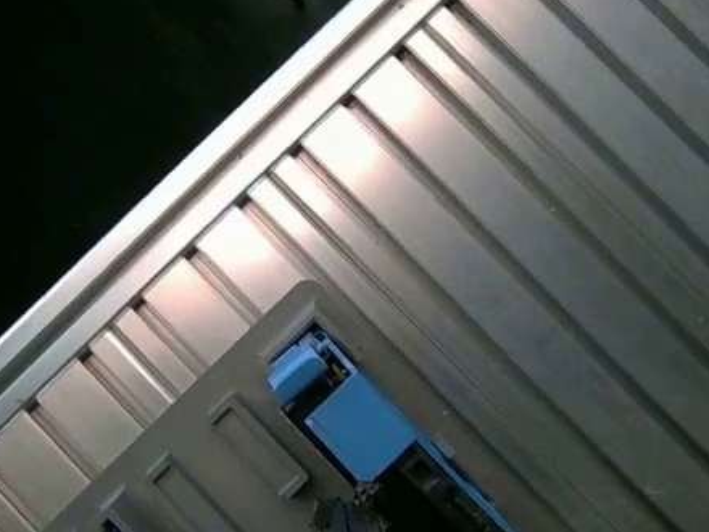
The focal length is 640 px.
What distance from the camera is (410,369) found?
345mm

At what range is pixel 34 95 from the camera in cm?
109.1

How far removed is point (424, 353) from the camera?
344mm

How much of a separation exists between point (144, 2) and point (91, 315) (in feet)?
3.12

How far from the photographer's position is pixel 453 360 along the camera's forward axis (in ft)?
1.13

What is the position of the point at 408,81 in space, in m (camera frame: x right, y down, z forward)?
(0.029, -0.100, 0.349)

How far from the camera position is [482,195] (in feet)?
1.15

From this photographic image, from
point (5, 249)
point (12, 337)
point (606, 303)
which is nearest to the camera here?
point (12, 337)

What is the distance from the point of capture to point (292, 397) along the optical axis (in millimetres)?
186

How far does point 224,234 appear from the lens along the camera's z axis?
339 mm

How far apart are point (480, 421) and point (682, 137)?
0.19 m

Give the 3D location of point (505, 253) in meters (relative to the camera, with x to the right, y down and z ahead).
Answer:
(0.080, -0.007, 0.350)

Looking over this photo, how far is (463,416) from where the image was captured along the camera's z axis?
13.58 inches

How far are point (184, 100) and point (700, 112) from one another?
0.91 m

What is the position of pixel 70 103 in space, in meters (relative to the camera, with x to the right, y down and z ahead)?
(-0.506, -0.289, 1.092)

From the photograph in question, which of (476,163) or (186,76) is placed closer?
(476,163)

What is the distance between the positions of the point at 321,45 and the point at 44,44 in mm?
964

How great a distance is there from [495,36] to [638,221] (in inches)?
4.97

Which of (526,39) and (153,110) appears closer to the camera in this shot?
(526,39)

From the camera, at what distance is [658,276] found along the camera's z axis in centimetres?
35.4

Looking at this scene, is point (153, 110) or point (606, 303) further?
point (153, 110)

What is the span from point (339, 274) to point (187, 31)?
0.92m

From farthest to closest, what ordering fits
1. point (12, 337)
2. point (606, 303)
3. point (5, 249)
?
point (5, 249), point (606, 303), point (12, 337)
